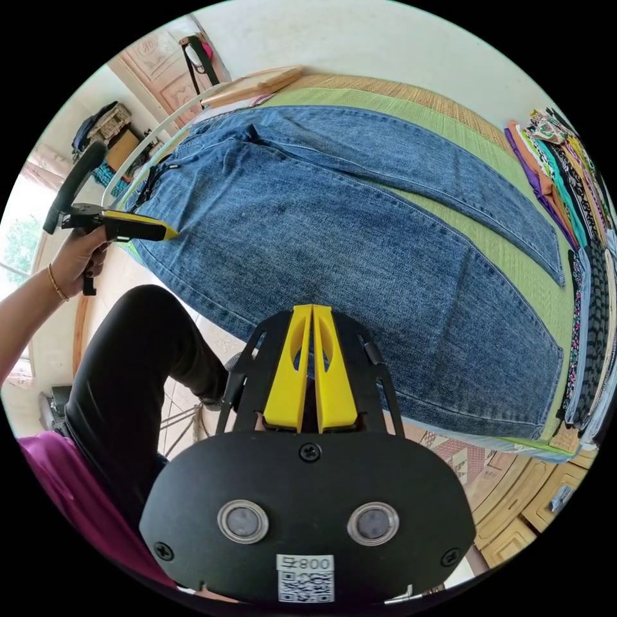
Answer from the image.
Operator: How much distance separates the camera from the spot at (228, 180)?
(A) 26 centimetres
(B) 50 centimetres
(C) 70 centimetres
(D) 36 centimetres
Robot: (A) 26 centimetres
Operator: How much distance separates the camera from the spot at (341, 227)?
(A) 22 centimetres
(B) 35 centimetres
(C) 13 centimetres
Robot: (A) 22 centimetres
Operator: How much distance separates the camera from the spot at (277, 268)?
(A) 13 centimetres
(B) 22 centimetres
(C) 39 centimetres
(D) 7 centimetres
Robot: (B) 22 centimetres
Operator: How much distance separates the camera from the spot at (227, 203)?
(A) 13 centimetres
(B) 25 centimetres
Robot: (B) 25 centimetres
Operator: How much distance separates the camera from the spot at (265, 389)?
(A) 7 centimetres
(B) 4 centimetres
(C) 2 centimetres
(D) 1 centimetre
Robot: (A) 7 centimetres
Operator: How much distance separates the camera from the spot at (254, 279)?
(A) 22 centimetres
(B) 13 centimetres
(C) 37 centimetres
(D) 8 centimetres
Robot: (A) 22 centimetres
